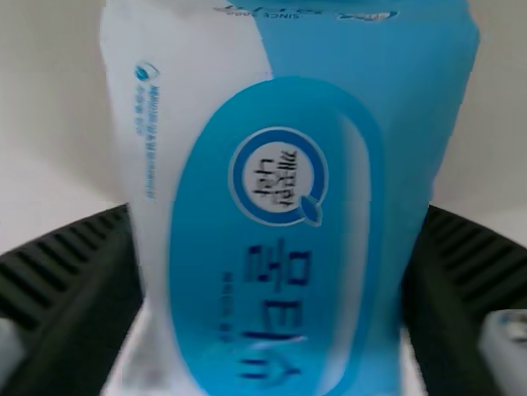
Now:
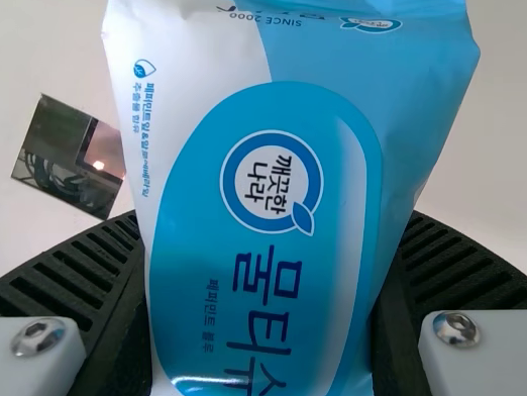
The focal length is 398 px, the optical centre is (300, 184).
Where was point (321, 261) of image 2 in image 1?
moved
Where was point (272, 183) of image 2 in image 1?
moved
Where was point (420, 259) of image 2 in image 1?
on the gripper
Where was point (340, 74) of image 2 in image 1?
moved
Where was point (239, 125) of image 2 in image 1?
moved
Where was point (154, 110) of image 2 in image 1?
moved
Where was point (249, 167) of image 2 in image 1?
moved
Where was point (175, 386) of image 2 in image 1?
moved
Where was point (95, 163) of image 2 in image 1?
out of view
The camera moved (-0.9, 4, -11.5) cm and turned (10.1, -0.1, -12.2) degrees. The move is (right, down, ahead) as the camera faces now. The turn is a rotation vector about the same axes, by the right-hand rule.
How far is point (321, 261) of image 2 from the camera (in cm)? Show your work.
Same point in image 1: it moved, so can't triangulate
Depth ~ 7.6 cm
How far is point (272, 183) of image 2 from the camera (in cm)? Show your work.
Same point in image 1: it moved, so can't triangulate
Depth ~ 7.4 cm
